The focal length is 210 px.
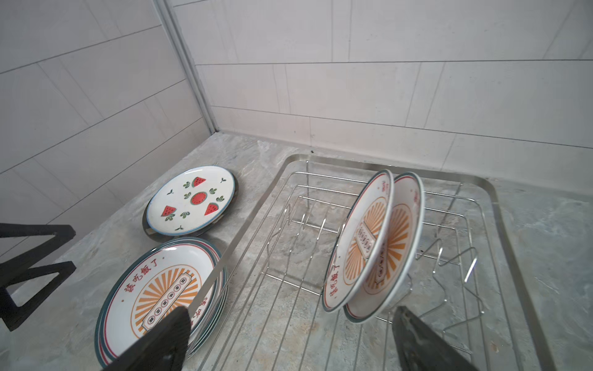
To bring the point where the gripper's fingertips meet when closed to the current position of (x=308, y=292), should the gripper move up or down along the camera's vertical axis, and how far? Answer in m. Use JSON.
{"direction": "down", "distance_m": 0.088}

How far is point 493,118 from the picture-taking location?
388 mm

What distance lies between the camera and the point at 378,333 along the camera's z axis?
0.28 meters

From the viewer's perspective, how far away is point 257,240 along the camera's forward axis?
41.7 cm

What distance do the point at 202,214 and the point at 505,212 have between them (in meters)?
0.58

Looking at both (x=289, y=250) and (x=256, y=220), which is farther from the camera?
(x=256, y=220)

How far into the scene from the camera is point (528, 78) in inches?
13.23

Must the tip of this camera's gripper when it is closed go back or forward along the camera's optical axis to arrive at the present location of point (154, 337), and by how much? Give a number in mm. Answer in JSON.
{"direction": "back", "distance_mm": 20}

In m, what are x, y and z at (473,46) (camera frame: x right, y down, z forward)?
(0.308, -0.237, 0.343)

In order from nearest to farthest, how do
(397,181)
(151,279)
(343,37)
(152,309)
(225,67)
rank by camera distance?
1. (397,181)
2. (152,309)
3. (151,279)
4. (343,37)
5. (225,67)

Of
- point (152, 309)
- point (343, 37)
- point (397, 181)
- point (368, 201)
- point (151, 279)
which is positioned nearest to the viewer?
point (397, 181)

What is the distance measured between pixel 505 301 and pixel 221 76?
781 mm

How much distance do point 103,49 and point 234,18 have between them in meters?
0.32

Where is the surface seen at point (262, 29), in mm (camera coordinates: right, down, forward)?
(-55, -378, 493)

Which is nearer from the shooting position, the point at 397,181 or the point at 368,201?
the point at 397,181

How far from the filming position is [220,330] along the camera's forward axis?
31.3 centimetres

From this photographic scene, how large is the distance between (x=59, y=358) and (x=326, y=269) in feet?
1.46

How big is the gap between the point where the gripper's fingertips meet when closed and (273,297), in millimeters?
261

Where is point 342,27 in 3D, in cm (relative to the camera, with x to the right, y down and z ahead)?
(11.4, -32.0, 41.3)

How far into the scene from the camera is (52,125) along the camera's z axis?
45.9 cm

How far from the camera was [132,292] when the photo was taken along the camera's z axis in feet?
1.17

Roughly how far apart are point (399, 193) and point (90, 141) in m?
0.69

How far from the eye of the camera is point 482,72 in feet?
1.17

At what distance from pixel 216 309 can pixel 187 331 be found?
9.45 inches

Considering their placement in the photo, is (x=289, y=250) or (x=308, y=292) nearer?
(x=308, y=292)

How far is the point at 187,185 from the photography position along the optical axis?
538 millimetres

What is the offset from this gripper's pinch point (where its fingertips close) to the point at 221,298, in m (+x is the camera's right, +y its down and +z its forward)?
(-0.095, 0.088, 0.220)
